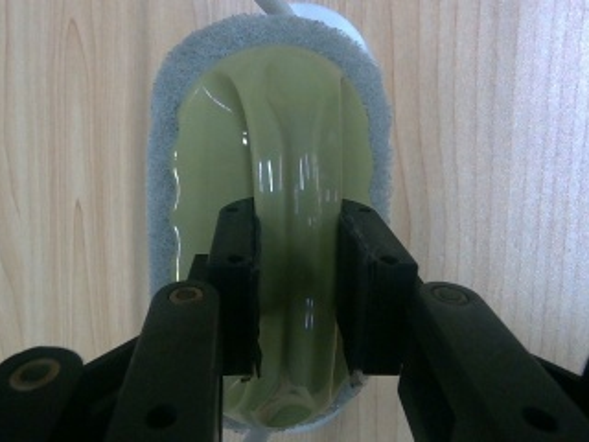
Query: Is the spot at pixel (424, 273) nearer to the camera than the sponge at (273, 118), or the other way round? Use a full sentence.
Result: Of the two, the sponge at (273, 118) and the spot at pixel (424, 273), the one nearest the camera is the sponge at (273, 118).
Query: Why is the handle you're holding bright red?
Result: It isn't red; it's olive green.
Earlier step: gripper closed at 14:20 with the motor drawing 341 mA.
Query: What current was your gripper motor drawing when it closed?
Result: 341 mA
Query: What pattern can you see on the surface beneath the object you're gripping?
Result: It has a light wood-grain pattern with streaks running up and down the picture.
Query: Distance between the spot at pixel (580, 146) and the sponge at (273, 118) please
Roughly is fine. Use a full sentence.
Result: The 3D distance between the spot at pixel (580, 146) and the sponge at (273, 118) comes to 12 centimeters.
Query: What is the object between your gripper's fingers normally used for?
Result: Scrubbing and cleaning surfaces
